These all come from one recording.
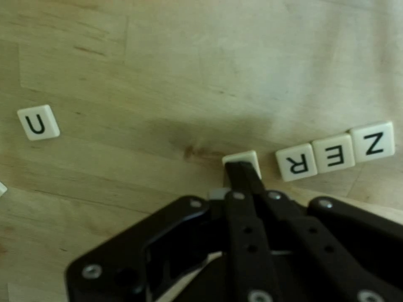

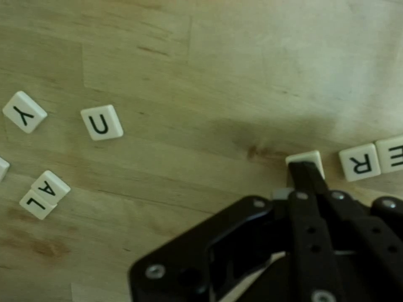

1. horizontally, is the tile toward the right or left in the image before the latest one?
right
